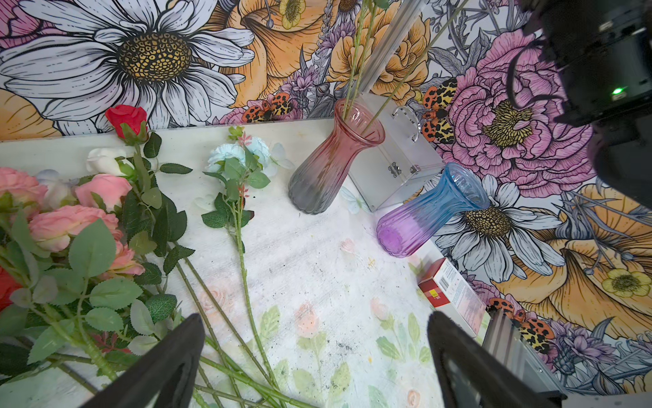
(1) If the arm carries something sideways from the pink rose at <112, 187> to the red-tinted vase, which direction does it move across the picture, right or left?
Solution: right
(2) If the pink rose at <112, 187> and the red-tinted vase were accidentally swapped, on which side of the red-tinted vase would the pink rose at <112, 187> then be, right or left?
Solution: right
